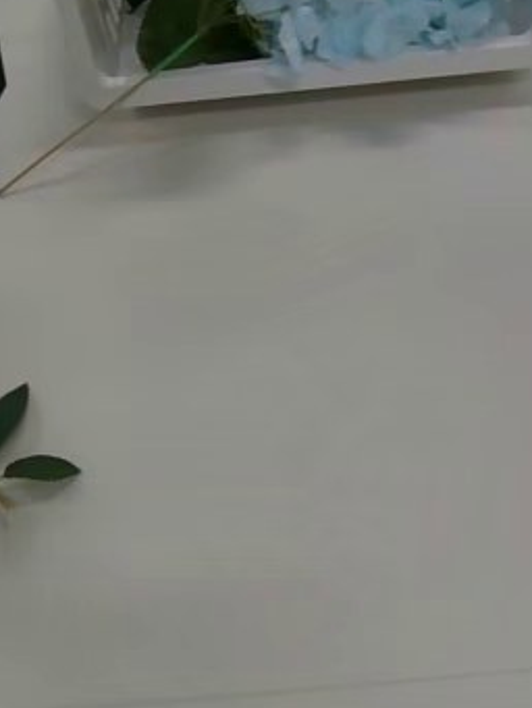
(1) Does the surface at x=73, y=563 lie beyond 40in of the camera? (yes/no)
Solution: no
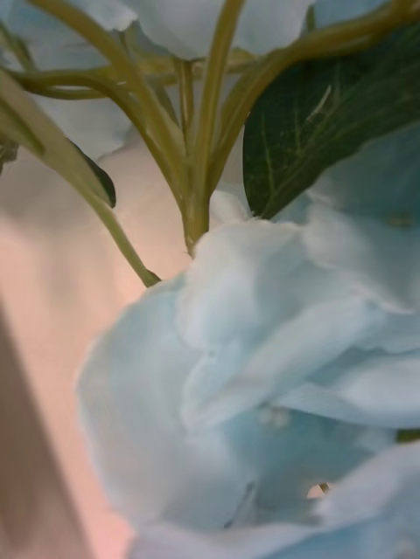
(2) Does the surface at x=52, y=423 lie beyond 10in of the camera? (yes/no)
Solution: no
